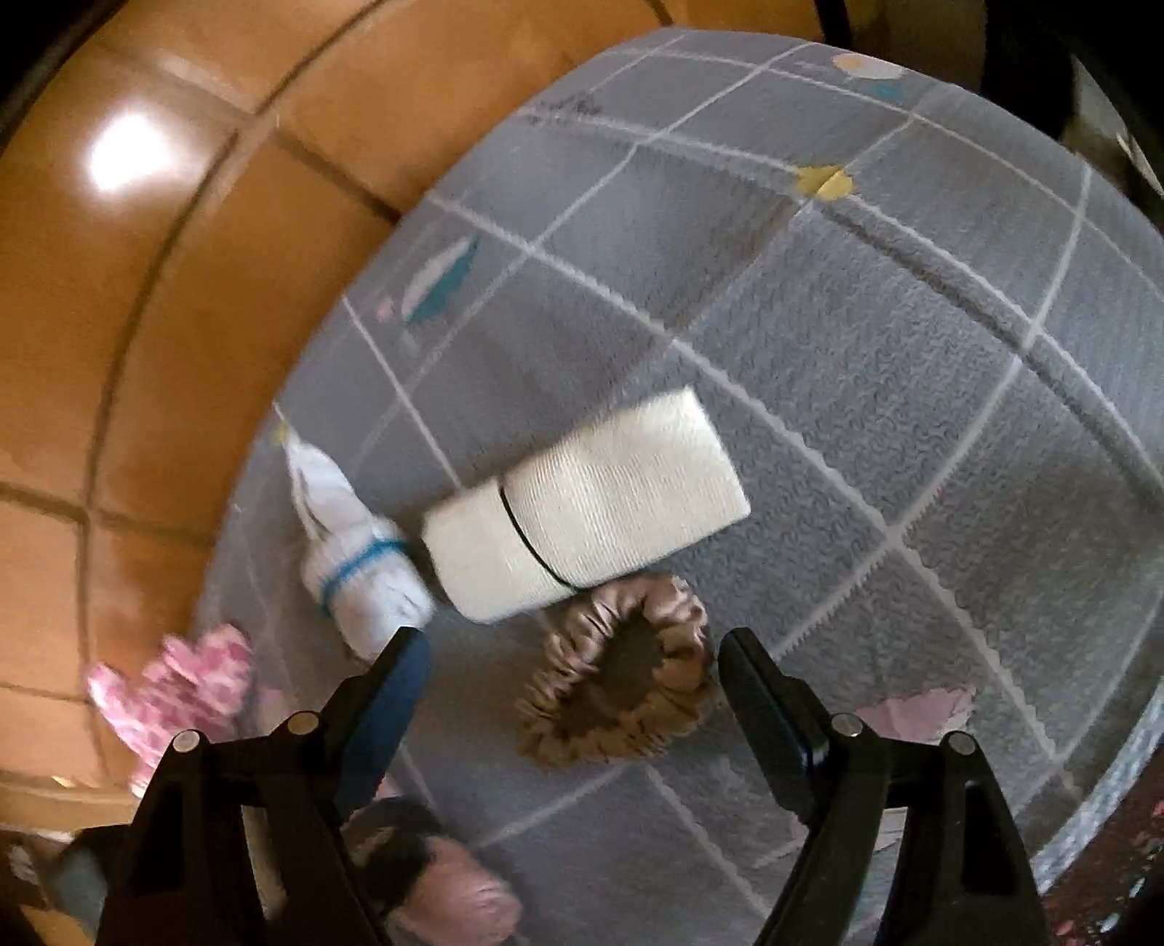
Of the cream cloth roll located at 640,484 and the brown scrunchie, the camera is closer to the cream cloth roll.
